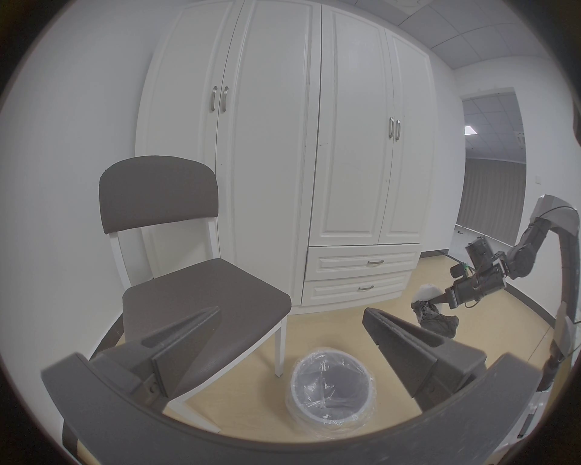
The spot at (392,301) is farther from the camera than the spot at (229,142) by 43.5 cm.
The z-distance from the camera to the spot at (326,314) is 87.2 cm.
The distance from the camera to the spot at (421,219) comes out to 79.1 cm.
The nearer to the camera, of the spot at (428,274) and the spot at (226,225), is the spot at (226,225).
The spot at (367,344) is at a depth of 64.6 cm.
From the spot at (226,225) to the spot at (421,219) it is 108.9 cm.
